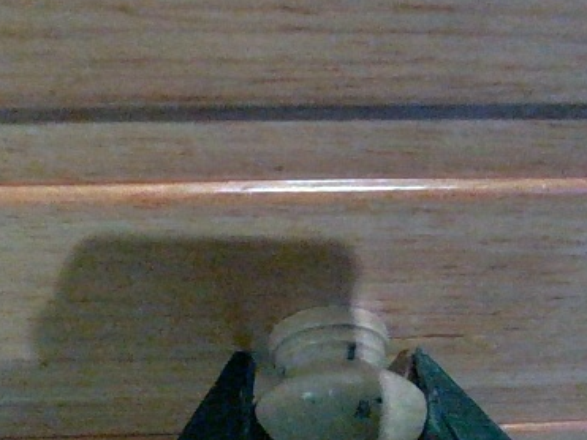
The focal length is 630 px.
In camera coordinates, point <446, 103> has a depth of 0.065 meters.
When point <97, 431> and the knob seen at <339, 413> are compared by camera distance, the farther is point <97, 431>.
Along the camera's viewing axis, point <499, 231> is 0.079 meters out.
